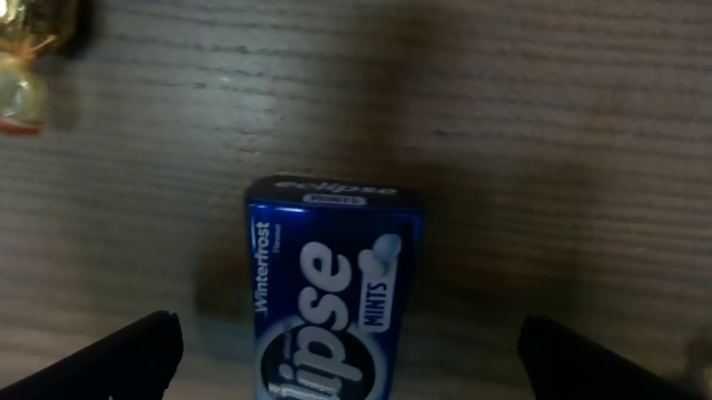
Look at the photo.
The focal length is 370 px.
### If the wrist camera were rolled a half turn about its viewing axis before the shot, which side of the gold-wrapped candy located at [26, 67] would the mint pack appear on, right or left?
Left

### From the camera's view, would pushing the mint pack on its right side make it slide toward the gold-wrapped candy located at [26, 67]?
Yes

